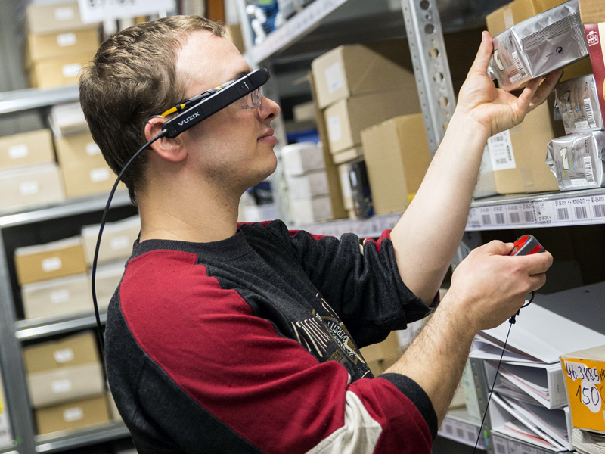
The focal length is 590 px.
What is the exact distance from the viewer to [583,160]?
3.14ft

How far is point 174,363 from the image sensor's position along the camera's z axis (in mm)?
807

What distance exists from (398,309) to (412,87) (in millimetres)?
872

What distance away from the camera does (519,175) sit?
3.84 ft

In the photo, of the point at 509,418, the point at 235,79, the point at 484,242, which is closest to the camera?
the point at 235,79

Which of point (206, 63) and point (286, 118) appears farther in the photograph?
point (286, 118)

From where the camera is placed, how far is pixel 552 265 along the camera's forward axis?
148cm

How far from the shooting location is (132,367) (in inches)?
33.4

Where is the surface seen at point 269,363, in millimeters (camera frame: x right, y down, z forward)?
(-46, 190, 813)

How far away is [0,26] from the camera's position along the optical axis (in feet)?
11.8

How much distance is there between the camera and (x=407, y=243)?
1.16 m

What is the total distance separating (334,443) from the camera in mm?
770

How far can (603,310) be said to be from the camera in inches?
45.5

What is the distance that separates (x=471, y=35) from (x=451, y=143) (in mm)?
683

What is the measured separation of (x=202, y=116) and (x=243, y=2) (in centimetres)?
125

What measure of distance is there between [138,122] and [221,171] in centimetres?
18

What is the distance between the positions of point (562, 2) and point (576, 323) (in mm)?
599

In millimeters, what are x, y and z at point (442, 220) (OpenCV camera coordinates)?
(262, -12, 1095)

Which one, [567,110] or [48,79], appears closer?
[567,110]

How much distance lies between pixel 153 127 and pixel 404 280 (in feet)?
1.84

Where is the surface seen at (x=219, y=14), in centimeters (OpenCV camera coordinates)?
(-37, -96, 264)

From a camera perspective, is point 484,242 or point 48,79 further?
point 48,79

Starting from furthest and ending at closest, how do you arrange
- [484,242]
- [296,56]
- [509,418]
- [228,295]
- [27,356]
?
[27,356] → [296,56] → [484,242] → [509,418] → [228,295]
